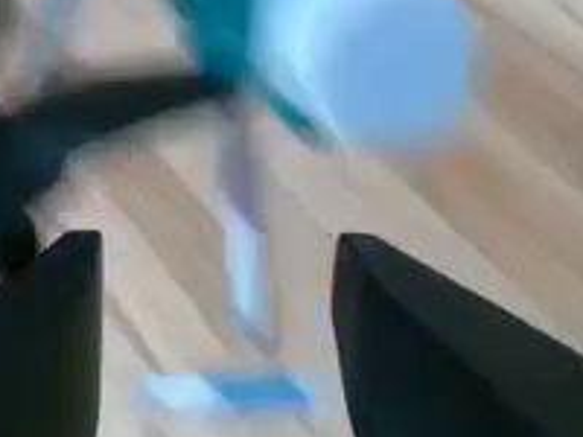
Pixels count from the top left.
the spot at <51, 388> camera depth: 7 cm
the spot at <581, 319> depth (from camera): 36 cm
depth excess of the spot at <188, 202> over the spot at <389, 39>: 38 cm
the spot at <438, 432> depth (from camera): 8 cm
measured depth of the spot at <132, 193>: 53 cm
measured depth of the spot at <115, 342>: 54 cm
point-to-point distance the spot at <188, 202>–the spot at <132, 193>: 5 cm
Euclidean distance the spot at <389, 39> to the spot at <581, 319>: 26 cm
